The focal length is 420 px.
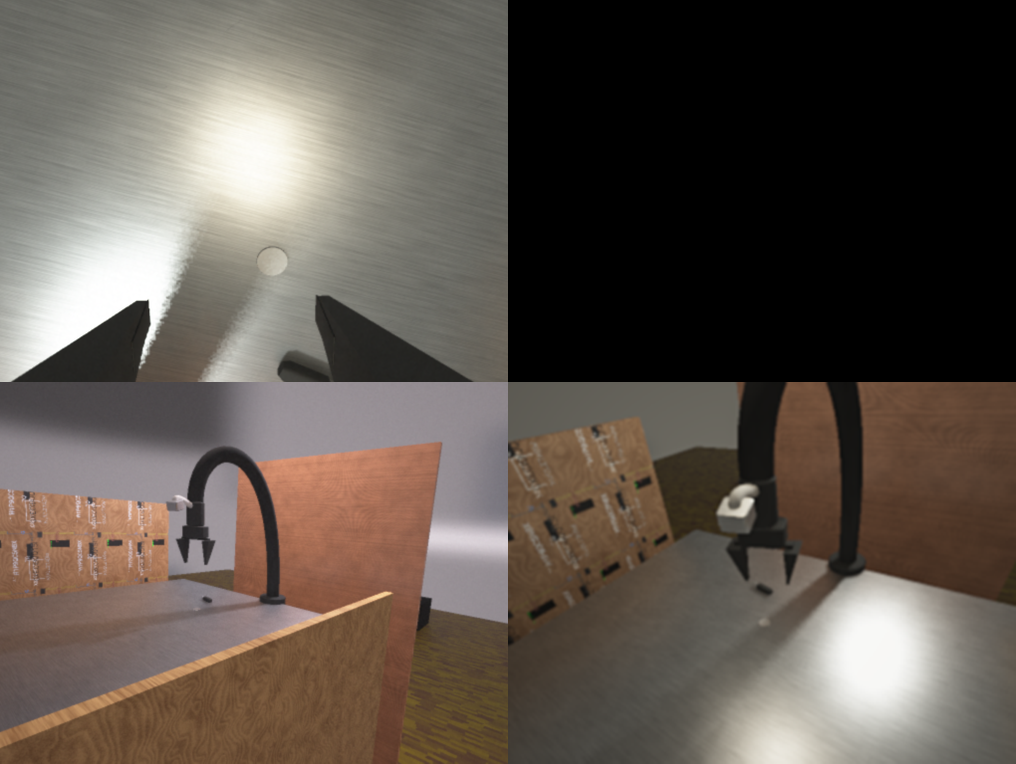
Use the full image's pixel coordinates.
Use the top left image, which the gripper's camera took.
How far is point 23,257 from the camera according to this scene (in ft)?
0.993

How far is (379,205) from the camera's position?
1.001 ft

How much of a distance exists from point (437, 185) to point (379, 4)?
5.10 inches

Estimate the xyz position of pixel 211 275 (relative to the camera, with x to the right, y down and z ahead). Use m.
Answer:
(-0.031, 0.064, 0.314)

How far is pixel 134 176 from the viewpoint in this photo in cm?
29.0

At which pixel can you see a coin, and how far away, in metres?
[271, 261], 0.311 metres

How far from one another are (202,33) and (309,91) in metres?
0.079

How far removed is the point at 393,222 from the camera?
309 millimetres

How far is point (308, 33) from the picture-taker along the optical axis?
27.0 cm

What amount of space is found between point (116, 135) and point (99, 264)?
0.097m

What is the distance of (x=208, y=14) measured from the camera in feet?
0.865

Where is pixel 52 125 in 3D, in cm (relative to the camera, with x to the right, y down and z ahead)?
(-13.5, -4.3, 27.8)

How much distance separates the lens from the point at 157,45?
267 mm

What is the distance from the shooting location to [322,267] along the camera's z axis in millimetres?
317

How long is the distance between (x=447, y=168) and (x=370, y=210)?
6.0cm

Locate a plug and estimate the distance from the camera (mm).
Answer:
(307, 379), 328 mm
